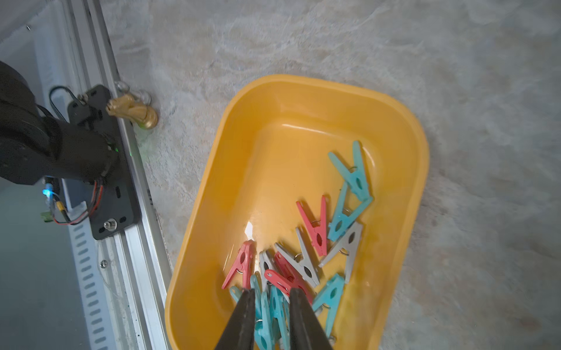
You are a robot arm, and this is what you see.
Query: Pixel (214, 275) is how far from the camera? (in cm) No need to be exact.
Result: 22 centimeters
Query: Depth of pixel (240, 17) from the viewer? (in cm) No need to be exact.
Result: 27 centimeters
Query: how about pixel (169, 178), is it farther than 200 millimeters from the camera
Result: Yes
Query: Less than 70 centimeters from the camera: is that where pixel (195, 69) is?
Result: Yes
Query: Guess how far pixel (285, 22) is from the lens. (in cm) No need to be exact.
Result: 25 centimeters
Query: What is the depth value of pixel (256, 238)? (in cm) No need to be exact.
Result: 22 centimeters
